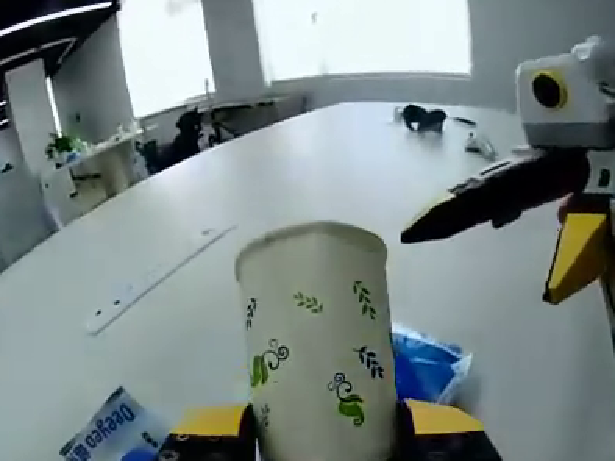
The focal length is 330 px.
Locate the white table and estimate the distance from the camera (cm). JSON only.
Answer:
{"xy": [300, 196], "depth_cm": 63.2}

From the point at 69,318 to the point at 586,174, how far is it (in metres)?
0.609

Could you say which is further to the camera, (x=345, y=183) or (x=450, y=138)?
(x=450, y=138)

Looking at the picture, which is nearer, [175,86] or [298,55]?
[298,55]

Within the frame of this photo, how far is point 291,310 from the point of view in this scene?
0.102m

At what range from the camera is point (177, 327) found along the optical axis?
34.7 centimetres

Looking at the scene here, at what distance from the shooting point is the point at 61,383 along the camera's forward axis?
27.6 cm

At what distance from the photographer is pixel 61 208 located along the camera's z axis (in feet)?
7.352

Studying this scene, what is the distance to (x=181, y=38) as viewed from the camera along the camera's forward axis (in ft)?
9.698

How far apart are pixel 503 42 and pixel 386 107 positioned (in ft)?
3.387

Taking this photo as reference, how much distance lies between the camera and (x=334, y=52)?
2.346 meters

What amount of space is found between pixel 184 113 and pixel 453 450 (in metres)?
2.897

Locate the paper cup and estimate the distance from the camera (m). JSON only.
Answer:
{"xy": [316, 346], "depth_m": 0.097}

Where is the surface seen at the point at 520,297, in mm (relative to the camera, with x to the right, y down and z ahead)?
(236, 69, 306)

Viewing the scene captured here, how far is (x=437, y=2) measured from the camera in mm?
1760

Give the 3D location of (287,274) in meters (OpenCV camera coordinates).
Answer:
(-0.006, 0.014, 0.106)

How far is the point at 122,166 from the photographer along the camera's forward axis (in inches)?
125.83

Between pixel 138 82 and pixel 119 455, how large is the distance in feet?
14.600
